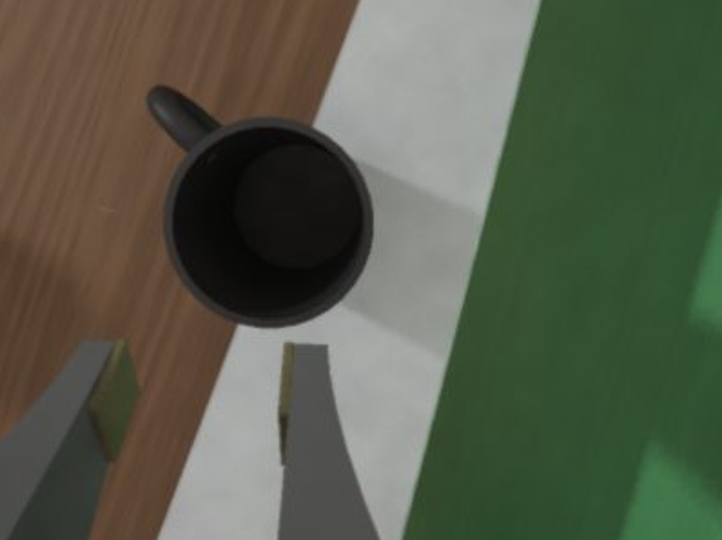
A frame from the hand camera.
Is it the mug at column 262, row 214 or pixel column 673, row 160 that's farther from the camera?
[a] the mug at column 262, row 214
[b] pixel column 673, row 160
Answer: [b] pixel column 673, row 160
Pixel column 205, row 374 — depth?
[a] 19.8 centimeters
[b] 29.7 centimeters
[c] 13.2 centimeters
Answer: [b] 29.7 centimeters
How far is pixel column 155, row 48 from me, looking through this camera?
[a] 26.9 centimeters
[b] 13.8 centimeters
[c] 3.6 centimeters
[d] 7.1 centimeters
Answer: [a] 26.9 centimeters
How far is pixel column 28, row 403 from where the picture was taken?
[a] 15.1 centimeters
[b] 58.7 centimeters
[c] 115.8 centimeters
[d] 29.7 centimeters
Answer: [d] 29.7 centimeters
